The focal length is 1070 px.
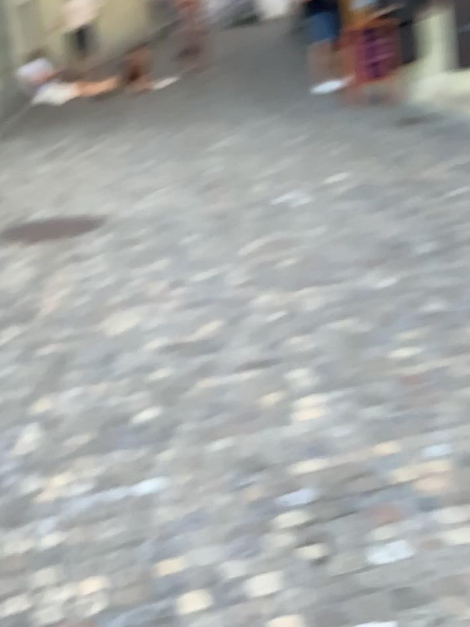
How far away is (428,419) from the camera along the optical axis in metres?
3.43

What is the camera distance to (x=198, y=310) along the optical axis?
4979mm

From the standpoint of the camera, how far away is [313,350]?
13.9 feet

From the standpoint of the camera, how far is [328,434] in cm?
340

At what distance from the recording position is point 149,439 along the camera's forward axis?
3538 mm

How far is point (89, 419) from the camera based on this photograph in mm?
3781
